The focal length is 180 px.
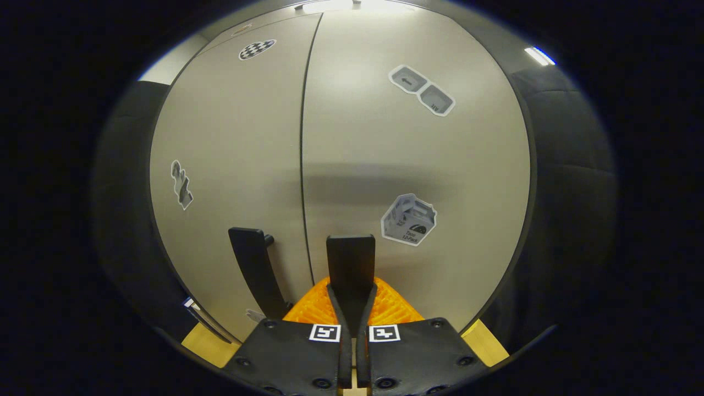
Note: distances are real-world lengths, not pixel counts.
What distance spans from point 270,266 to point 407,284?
0.13 m

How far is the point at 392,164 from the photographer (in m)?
0.13

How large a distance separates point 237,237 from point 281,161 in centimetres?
7.6

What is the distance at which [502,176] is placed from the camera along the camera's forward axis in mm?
131

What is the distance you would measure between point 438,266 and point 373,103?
7.02 inches

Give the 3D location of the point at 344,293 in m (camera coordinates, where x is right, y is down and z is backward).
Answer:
(-0.006, 0.072, -0.108)

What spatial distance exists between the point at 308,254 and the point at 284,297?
80 mm

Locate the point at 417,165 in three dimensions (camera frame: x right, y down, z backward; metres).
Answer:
(0.051, -0.033, -0.131)

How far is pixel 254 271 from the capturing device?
11.8cm

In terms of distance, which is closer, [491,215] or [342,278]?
[342,278]

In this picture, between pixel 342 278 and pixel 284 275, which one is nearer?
pixel 342 278

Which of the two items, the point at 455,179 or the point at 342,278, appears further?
the point at 455,179

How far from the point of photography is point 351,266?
106mm

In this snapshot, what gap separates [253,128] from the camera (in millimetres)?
126

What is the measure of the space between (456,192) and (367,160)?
0.273 ft

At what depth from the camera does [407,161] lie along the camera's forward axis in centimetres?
13.1

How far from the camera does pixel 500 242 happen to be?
0.15 metres

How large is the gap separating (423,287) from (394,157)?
150mm

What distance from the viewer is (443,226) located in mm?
142

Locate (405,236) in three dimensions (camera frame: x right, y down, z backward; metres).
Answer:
(0.044, 0.034, -0.144)

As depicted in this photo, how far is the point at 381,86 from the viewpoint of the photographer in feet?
0.39
